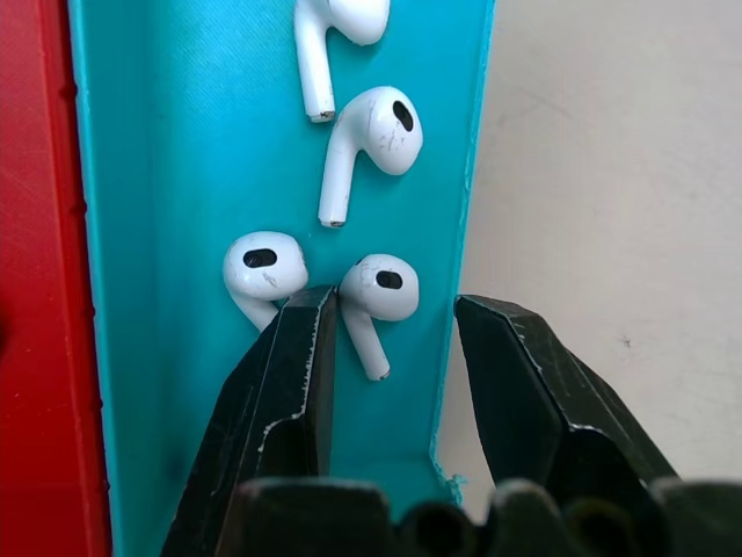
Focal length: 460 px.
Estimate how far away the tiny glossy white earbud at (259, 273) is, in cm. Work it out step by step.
True span ≈ 1.7 cm
Edges: (234, 299), (295, 239)
Apparent span = √((295 - 234)² + (299 - 239)²) = 86 px
Depth = focal length · true span / apparent span = 460 · 1.7 / 86 = 9.1 cm
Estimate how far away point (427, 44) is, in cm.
9.2
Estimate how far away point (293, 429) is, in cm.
6.0
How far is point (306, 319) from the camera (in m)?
0.08
